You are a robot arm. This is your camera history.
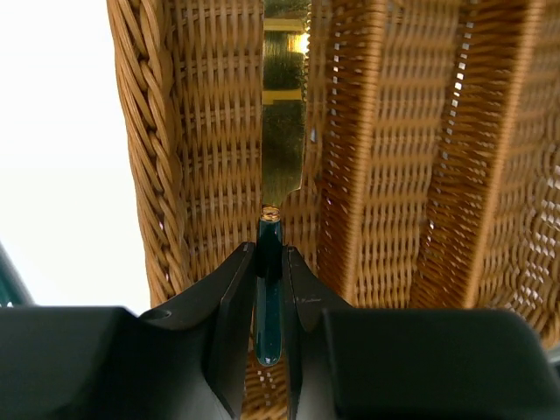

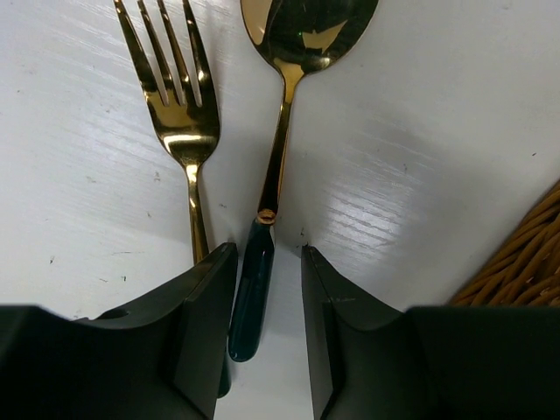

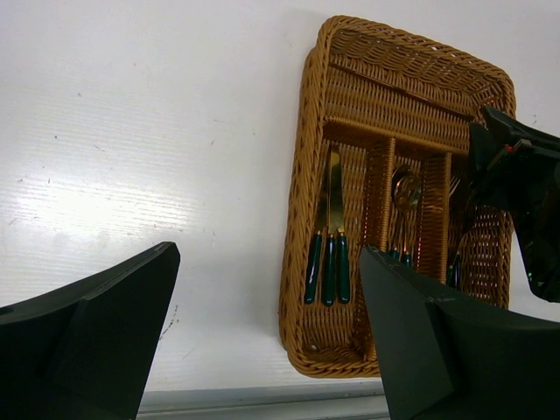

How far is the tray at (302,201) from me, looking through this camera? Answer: Depth: 35.3 centimetres.
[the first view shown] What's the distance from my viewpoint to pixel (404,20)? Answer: That's 19.7 centimetres.
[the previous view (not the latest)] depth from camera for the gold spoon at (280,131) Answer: About 12.2 centimetres from the camera.
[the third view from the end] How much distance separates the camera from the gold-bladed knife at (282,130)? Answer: 12.3 centimetres from the camera.
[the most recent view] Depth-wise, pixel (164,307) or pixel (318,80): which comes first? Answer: Pixel (164,307) sits closer.
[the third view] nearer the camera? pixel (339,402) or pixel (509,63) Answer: Pixel (339,402) is closer to the camera.
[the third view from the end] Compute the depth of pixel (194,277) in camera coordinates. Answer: It's about 21.5 centimetres away.
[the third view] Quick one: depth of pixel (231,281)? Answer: Its depth is about 38.2 centimetres.
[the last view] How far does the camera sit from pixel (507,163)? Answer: Roughly 31.9 centimetres from the viewpoint.
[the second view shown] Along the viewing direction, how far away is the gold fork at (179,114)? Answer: Around 11.8 centimetres.
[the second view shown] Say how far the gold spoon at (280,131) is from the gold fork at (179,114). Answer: Best guess: 3.5 centimetres.
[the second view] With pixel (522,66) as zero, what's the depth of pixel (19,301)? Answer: By about 5.2 centimetres.
